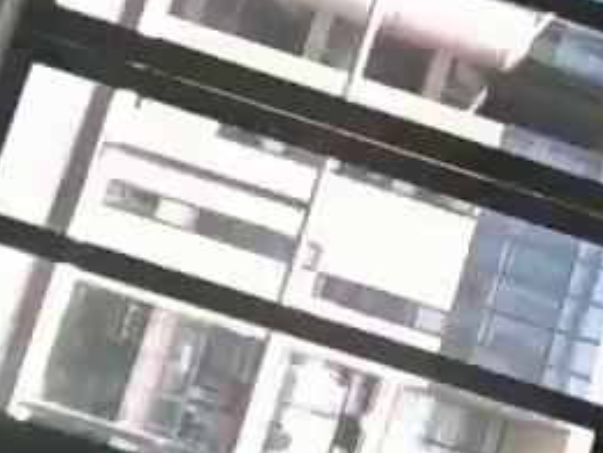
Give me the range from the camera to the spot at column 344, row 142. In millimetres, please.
2873 millimetres
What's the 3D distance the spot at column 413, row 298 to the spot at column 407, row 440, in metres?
0.396 metres
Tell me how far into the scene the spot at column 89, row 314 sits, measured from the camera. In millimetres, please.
2846 millimetres
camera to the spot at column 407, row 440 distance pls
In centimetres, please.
276.5 centimetres
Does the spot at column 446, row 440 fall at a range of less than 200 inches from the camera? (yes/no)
yes
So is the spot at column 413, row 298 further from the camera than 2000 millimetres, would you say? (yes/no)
yes
